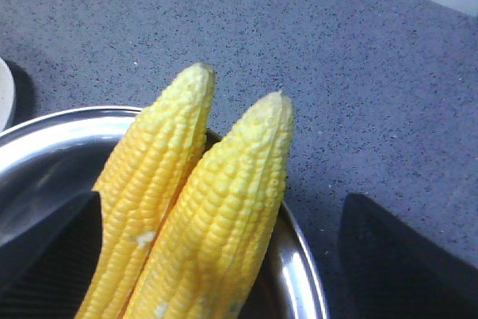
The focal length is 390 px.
| gripper tip distance to the corn located at (196, 278) | 5.8cm. |
